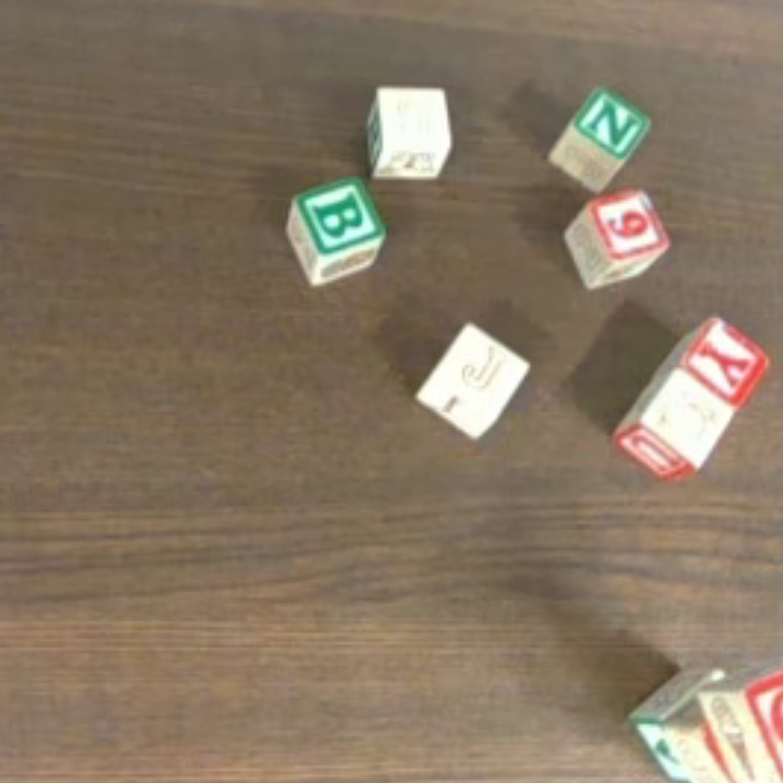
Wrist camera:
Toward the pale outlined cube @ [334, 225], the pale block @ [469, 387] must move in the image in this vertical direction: up.
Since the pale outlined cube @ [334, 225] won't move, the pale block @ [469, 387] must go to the left in the image to meet it.
